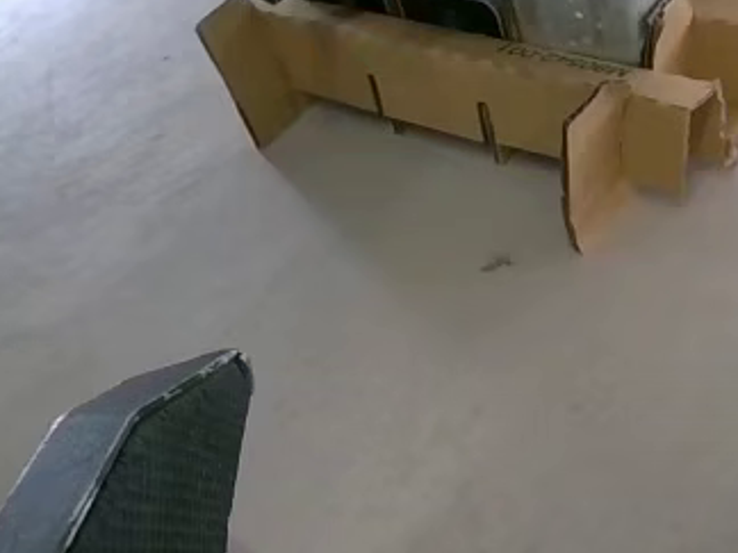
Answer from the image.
Range to the spot at 438,164? No need to be exact.
30 centimetres
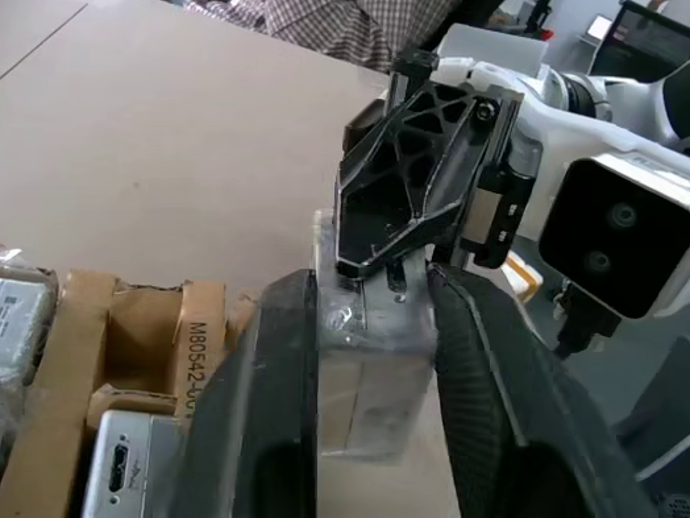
Range to the spot at 551,133? No need to be exact.
17 centimetres
